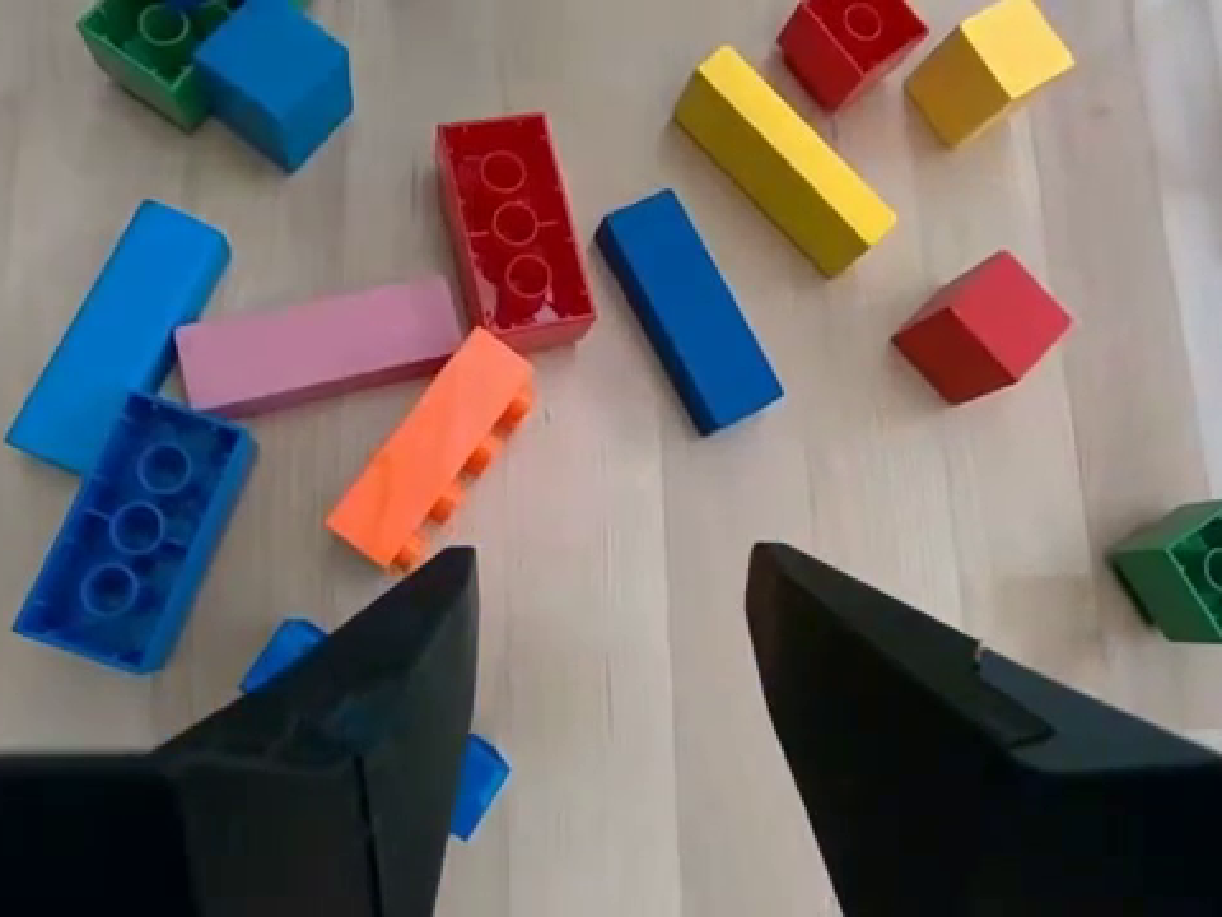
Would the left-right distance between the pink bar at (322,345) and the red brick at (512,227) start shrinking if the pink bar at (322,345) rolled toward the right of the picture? yes
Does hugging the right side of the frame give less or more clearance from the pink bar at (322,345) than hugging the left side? more
